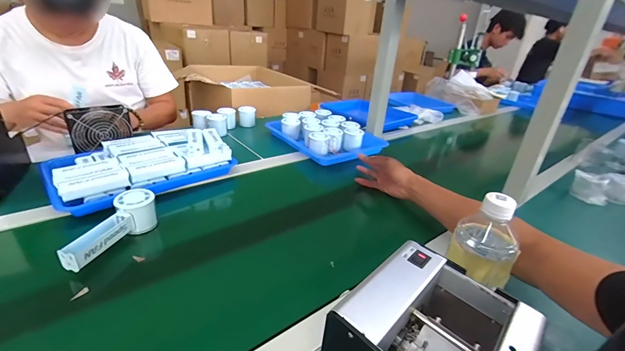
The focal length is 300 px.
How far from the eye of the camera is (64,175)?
555 mm

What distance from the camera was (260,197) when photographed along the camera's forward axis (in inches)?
30.64

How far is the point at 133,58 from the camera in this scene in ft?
3.16

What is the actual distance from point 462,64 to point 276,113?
3.920 feet

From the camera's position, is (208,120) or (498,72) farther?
(498,72)

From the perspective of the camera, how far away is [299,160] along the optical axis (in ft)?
2.60

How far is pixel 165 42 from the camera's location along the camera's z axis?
2197 mm

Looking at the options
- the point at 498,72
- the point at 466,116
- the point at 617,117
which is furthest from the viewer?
the point at 498,72

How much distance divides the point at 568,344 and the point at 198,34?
2.47 metres

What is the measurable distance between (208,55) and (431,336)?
2.45 m

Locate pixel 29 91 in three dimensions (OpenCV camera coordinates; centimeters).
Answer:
(-78.7, -23.6, 85.7)

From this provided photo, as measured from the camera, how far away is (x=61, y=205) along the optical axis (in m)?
0.52

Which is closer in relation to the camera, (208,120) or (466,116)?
(208,120)

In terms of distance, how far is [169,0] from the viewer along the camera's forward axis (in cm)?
236.9

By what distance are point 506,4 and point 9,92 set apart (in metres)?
1.63

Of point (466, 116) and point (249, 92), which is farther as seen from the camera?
point (466, 116)

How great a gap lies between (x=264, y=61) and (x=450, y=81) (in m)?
1.63

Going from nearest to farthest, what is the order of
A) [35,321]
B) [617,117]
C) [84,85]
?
[35,321] → [84,85] → [617,117]

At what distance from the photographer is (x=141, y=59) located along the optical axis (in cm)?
98.2

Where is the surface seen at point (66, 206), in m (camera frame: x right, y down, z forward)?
(-0.414, 0.052, 0.519)

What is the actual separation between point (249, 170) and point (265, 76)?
3.071 feet

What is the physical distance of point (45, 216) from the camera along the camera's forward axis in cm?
53.0

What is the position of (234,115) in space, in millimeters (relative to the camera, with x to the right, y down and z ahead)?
(-253, -196, 983)
